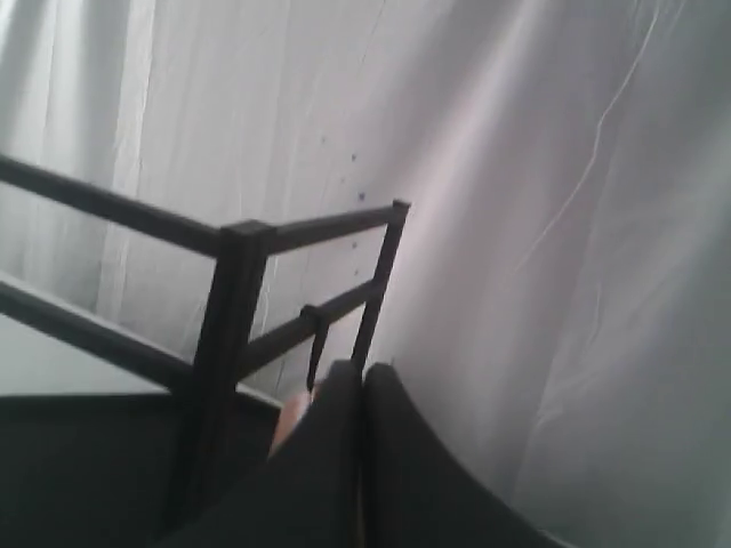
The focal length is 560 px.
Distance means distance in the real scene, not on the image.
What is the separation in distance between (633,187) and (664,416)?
24.9 centimetres

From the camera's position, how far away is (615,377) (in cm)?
62.5

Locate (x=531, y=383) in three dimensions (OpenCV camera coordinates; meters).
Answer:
(0.194, 0.154, 0.654)

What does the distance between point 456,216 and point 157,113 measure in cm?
43.3

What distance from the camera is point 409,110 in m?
0.659

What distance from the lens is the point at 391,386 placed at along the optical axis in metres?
0.103

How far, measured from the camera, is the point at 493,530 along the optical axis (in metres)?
0.062

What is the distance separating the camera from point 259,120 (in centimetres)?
72.0

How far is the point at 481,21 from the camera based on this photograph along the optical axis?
2.032ft

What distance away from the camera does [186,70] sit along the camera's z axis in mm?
750

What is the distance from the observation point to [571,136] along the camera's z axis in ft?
1.995

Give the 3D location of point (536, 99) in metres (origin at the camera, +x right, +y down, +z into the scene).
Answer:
(0.187, -0.163, 0.615)

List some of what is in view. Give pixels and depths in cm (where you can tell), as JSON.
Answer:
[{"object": "pink mug", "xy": [292, 418]}, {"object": "rack hook", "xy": [316, 343]}, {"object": "white curtain", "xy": [547, 228], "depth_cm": 63.1}]

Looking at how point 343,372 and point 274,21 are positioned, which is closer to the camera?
point 343,372

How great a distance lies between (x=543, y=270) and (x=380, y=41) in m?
0.322

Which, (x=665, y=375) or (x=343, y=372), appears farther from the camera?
(x=665, y=375)

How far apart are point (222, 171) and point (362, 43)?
247 millimetres

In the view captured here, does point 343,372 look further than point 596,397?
No
